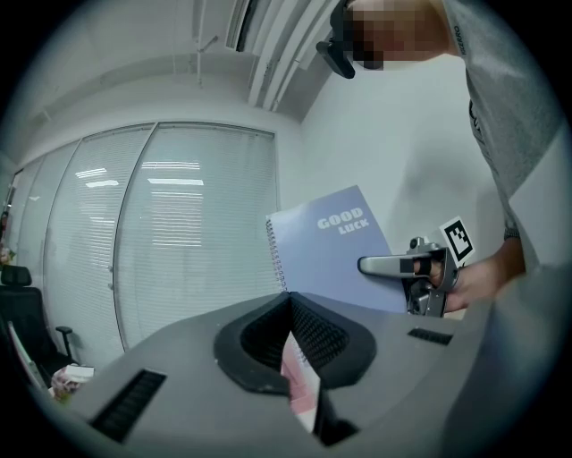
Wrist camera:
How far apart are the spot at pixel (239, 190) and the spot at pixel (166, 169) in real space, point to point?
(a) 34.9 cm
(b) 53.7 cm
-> (b) 53.7 cm
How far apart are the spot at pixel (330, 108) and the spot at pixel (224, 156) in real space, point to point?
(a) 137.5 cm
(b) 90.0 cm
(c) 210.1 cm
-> (b) 90.0 cm
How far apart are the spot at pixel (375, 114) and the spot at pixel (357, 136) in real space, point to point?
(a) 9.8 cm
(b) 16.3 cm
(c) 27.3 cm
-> (b) 16.3 cm
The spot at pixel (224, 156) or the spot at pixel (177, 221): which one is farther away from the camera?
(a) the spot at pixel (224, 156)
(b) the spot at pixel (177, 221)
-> (a) the spot at pixel (224, 156)
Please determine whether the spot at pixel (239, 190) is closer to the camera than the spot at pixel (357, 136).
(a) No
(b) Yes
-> (a) No
